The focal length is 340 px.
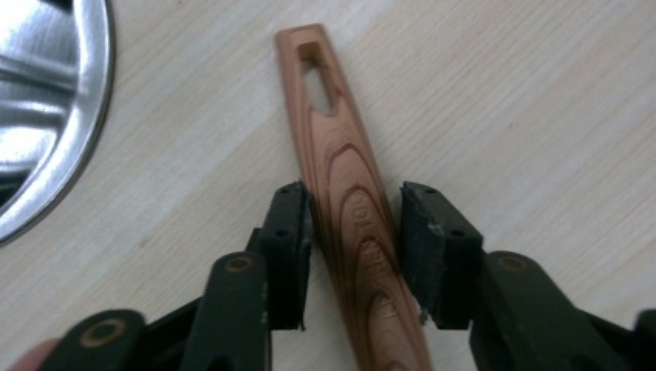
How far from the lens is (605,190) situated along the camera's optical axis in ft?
0.38

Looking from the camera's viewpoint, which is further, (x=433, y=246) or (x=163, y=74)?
(x=163, y=74)

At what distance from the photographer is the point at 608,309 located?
0.12 meters

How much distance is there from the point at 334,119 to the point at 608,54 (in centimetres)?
9.7

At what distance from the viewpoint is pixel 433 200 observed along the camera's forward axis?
8.3 centimetres

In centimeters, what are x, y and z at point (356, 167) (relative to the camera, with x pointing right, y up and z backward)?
(0.9, 0.6, -10.4)

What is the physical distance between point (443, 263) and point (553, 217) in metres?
0.07

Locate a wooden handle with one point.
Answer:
(347, 192)

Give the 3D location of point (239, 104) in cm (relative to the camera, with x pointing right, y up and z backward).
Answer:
(-3.0, 2.7, -11.2)

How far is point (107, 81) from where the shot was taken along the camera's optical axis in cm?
10.9

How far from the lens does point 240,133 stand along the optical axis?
113mm

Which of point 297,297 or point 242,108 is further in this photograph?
point 242,108

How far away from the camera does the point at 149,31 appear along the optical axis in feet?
0.36

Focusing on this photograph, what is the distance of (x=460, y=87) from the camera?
0.11 meters

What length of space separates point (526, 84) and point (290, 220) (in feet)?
0.31

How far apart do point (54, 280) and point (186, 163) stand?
61 mm

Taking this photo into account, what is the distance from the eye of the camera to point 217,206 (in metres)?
0.11
